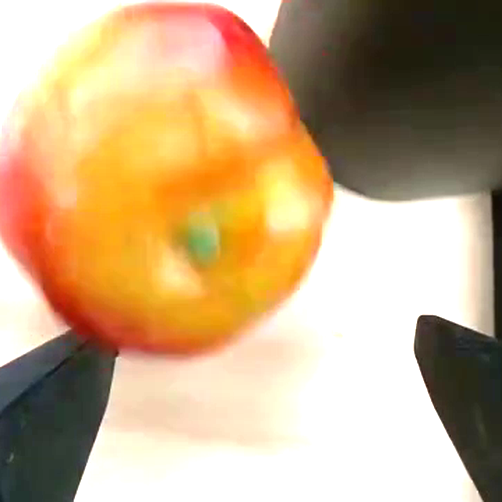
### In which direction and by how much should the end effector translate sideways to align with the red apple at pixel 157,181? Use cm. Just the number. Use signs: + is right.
-2.3

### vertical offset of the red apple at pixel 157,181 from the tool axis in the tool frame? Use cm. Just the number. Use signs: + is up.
+4.1

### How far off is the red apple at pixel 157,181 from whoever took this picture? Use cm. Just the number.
7.4

